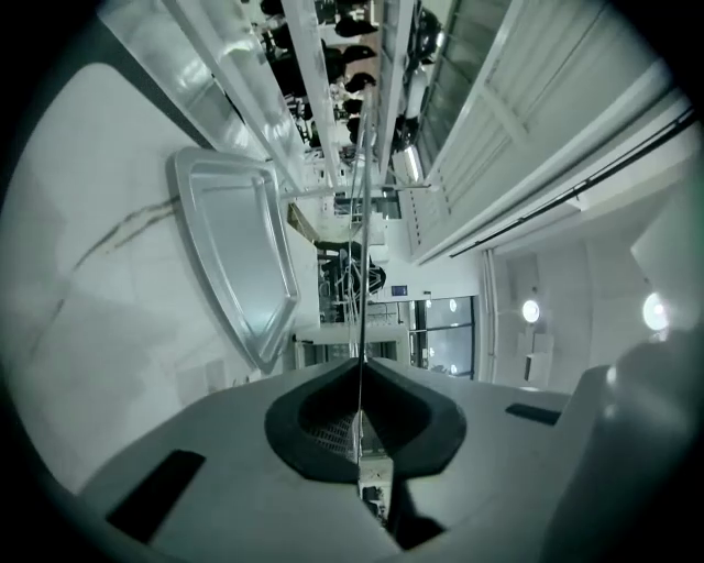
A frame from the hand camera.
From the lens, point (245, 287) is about 0.7ft away.
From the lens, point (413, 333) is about 14.5ft away.
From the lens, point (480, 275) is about 14.4ft away.
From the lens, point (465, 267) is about 14.4ft away.
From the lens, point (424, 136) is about 3.8ft away.
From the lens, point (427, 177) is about 4.1ft away.
